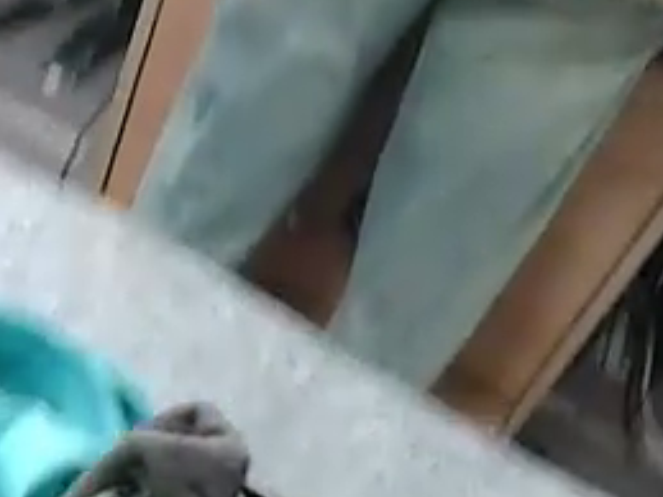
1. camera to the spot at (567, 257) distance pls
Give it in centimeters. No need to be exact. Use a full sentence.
The spot at (567, 257) sits 107 cm from the camera.
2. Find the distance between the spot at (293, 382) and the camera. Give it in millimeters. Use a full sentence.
The spot at (293, 382) is at a depth of 396 mm.
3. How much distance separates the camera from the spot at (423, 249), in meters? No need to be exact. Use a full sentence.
The distance from the camera to the spot at (423, 249) is 0.93 m.
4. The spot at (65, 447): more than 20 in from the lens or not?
no
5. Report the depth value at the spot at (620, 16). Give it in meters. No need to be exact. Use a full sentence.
In this image, the depth of the spot at (620, 16) is roughly 0.79 m.
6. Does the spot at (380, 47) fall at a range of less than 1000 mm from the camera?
yes
